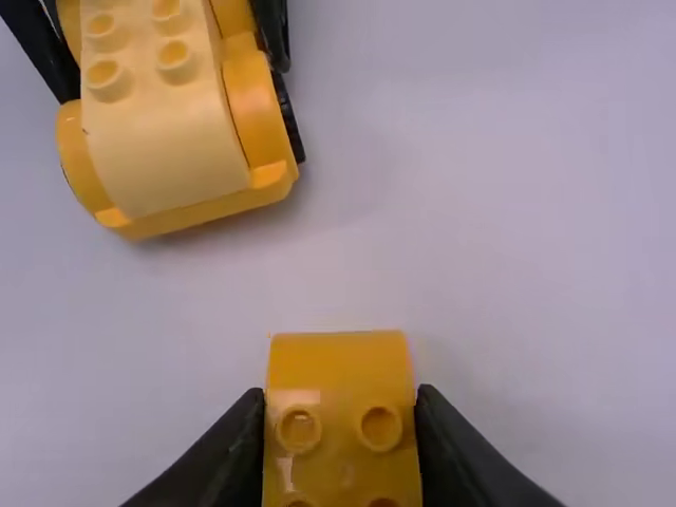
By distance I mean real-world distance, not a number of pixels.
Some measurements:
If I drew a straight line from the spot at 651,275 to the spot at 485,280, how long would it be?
Around 0.048 meters
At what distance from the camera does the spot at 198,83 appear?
Around 0.096 meters
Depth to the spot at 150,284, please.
Around 0.121 meters
